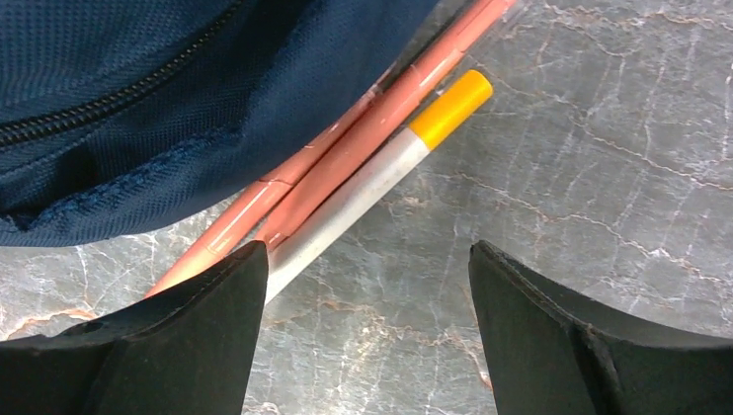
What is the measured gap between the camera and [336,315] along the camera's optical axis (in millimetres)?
172

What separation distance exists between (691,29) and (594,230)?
0.081 m

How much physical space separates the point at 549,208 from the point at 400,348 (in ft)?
0.266

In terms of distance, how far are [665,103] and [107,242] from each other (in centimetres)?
21.8

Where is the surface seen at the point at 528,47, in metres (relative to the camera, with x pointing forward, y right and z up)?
(0.152, 0.058, 0.058)

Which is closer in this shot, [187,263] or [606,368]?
[606,368]

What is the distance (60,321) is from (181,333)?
0.126 metres

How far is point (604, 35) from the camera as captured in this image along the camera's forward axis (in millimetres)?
151

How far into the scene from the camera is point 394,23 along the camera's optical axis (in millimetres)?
127

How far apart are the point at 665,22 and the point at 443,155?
93 mm

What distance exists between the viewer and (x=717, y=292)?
0.560 feet

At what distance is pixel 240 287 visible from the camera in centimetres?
11.9

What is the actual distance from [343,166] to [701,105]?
0.136m

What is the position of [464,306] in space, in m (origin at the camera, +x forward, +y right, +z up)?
(0.171, 0.040, -0.040)

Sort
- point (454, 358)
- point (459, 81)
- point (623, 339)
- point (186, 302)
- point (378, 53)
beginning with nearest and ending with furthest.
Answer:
1. point (623, 339)
2. point (186, 302)
3. point (378, 53)
4. point (459, 81)
5. point (454, 358)

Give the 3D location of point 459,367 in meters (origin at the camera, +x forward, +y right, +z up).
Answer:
(0.177, 0.039, -0.066)

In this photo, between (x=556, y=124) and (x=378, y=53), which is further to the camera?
(x=556, y=124)

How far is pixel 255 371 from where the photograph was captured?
6.95 inches

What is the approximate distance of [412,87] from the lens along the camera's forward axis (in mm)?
148

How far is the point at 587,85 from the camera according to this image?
155mm

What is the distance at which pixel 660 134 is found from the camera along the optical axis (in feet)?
0.519

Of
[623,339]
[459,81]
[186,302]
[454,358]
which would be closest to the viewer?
[623,339]

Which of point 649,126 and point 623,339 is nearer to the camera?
point 623,339
